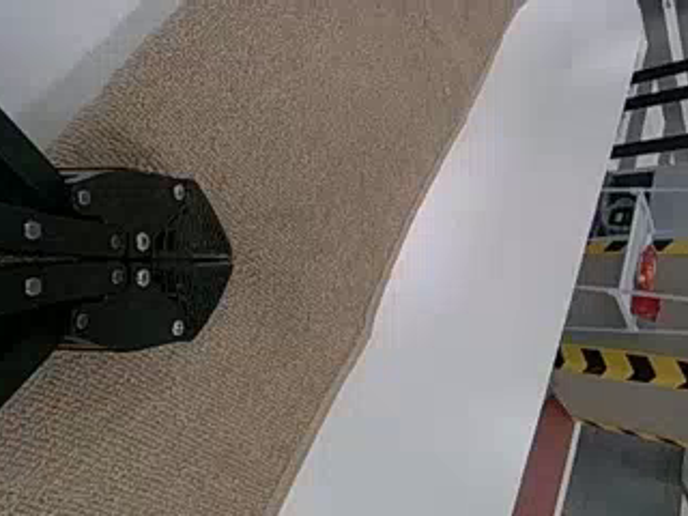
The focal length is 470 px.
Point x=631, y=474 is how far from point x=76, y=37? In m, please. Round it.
4.2
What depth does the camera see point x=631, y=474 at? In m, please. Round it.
3.3
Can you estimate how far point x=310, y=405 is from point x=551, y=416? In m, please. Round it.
2.5
